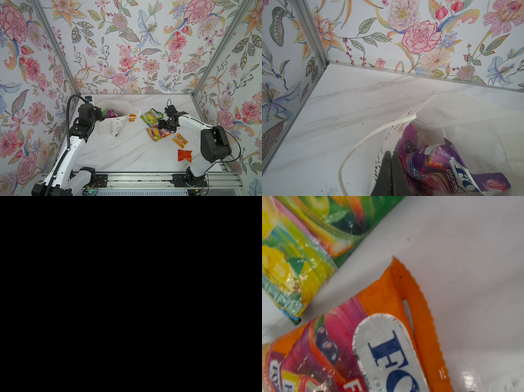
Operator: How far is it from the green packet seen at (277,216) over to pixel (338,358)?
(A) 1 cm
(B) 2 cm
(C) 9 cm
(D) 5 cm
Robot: C
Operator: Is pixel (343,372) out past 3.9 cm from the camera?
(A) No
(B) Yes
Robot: B
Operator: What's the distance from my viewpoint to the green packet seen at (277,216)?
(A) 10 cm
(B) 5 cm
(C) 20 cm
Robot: A
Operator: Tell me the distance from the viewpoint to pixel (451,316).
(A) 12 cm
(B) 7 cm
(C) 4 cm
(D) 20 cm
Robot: A
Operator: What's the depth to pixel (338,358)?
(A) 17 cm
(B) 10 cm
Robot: B
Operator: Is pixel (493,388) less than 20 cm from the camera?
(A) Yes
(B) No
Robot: A
